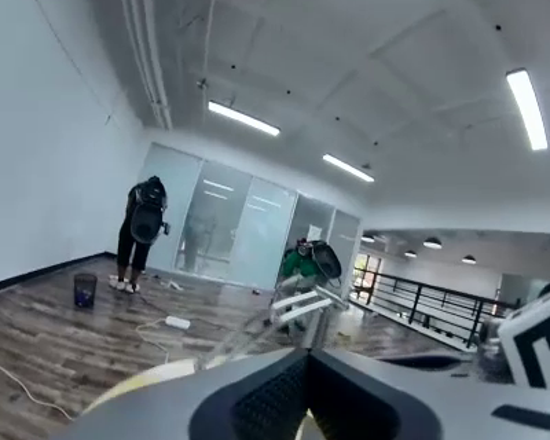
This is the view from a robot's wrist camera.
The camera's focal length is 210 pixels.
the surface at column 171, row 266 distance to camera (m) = 4.06
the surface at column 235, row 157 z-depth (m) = 4.68
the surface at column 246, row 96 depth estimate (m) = 4.03
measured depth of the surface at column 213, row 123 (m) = 4.58
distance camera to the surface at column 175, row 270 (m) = 4.08
